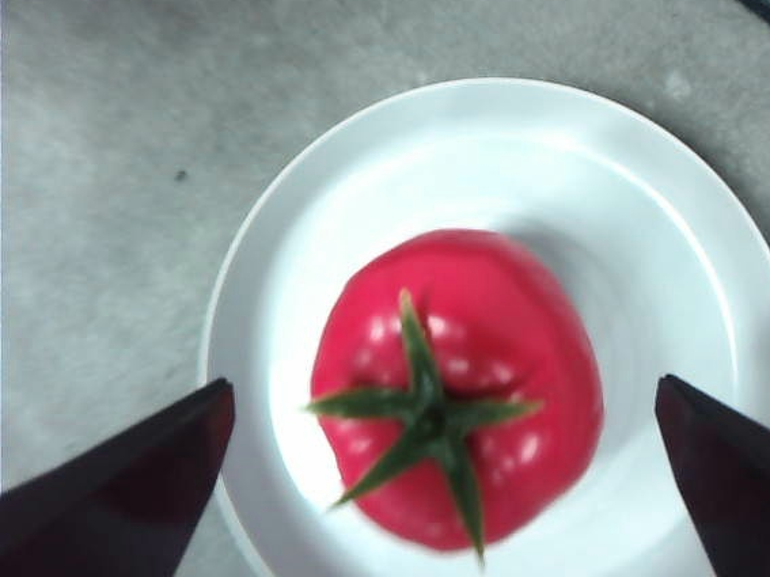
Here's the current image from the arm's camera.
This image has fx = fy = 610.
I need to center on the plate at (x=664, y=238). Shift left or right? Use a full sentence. The plate at (x=664, y=238) lies to the gripper's right.
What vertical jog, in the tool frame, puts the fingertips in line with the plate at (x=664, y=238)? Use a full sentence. The TCP, moving up or down in the tool frame to center on the plate at (x=664, y=238), needs to go 0.5 cm up.
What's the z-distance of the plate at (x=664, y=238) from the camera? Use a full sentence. The estimated depth of the plate at (x=664, y=238) from the camera is 19.4 cm.
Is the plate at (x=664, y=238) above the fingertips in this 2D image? Yes.
